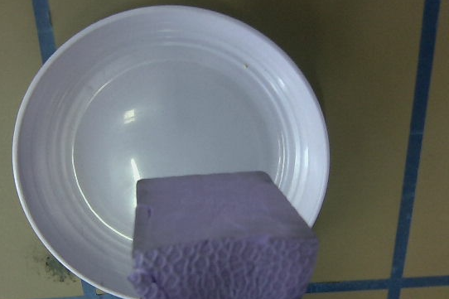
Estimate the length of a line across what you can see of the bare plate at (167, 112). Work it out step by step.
Physical size ≈ 19.3 cm
Opposite edges: (21, 202), (305, 79)
Size in pixels = √((305 - 21)² + (202 - 79)²) = 309 px
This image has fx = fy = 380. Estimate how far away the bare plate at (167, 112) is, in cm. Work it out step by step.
Distance from the camera = focal length × physical size / size in pixels = 380 × 19.3 / 309 = 23.7 cm
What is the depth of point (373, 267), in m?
0.30
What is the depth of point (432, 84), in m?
0.25
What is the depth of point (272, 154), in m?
0.26
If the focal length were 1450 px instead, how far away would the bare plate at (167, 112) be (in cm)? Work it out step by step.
Distance from the camera = focal length × physical size / size in pixels = 1450 × 19.3 / 309 = 90.6 cm
